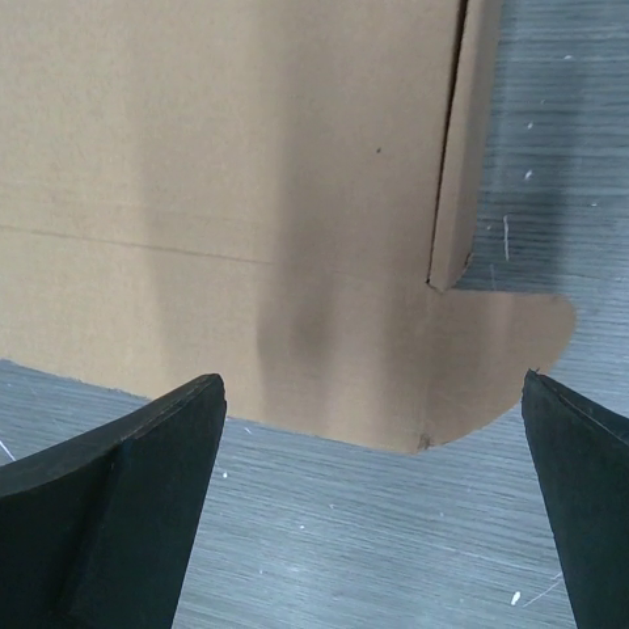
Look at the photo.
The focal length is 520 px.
[INFO] jaw tip to the box at column 229, row 186 distance: 7.5 centimeters.
